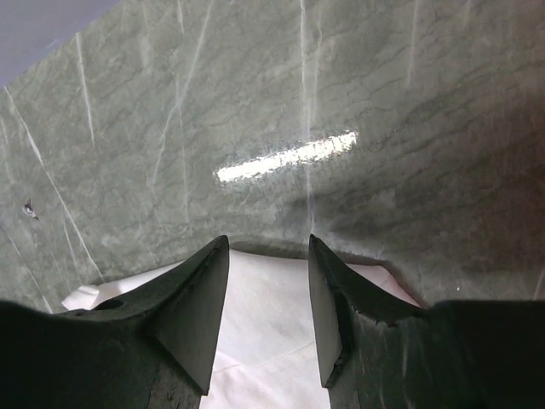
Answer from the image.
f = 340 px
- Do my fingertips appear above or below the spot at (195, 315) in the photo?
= above
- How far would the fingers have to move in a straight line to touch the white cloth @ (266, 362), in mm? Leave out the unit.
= 80
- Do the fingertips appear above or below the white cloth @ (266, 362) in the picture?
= above
